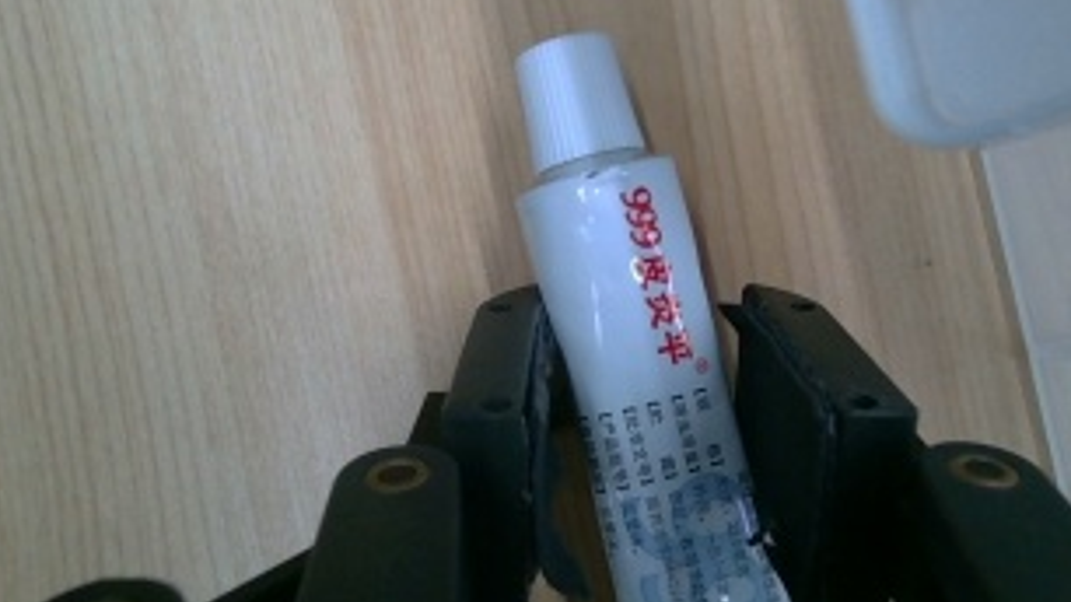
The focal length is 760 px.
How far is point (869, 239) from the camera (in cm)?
11.3
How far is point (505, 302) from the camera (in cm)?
10.1
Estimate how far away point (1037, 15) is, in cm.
11.6
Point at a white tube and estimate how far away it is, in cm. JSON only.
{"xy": [652, 400], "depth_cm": 8.4}
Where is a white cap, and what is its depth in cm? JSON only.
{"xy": [579, 96], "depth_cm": 8.7}
